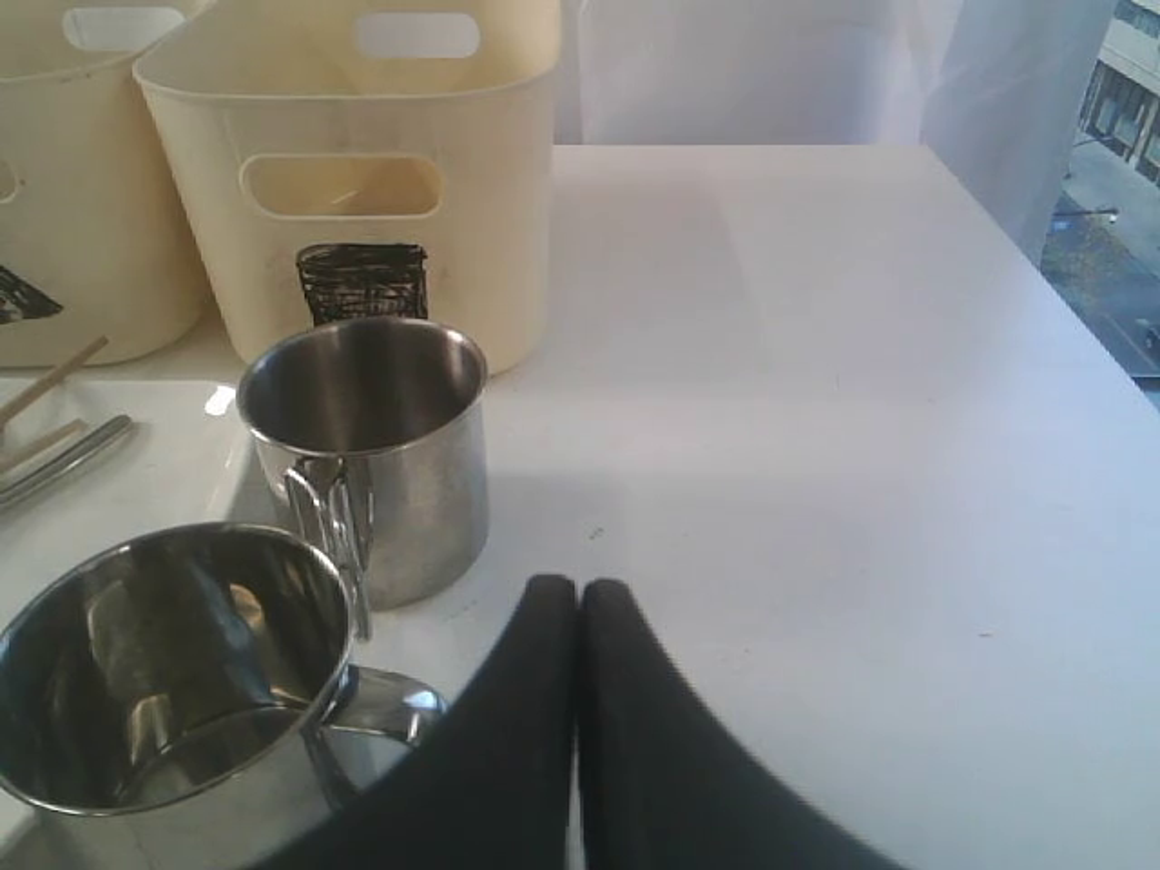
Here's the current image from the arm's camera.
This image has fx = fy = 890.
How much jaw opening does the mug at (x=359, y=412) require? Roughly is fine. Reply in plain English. 8 centimetres or so.
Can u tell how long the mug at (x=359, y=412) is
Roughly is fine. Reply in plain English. Probably 12 centimetres.
